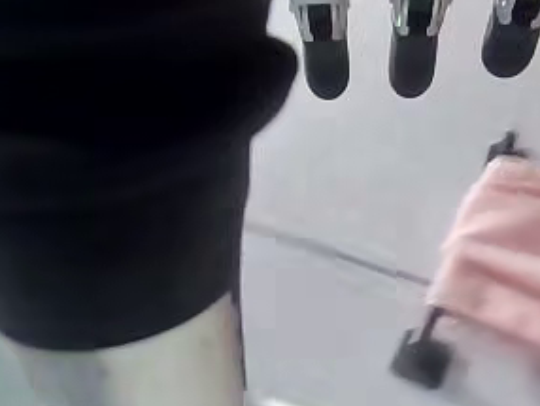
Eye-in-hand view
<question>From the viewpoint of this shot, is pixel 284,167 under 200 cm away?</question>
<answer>Yes.</answer>
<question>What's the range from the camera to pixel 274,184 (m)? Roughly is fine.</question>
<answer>0.86 m.</answer>
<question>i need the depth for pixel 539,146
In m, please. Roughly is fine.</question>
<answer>0.78 m.</answer>
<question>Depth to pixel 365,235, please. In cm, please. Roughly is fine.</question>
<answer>76 cm.</answer>
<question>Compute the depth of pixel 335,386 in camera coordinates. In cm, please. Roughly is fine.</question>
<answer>63 cm.</answer>
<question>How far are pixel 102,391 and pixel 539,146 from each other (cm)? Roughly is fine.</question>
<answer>83 cm.</answer>
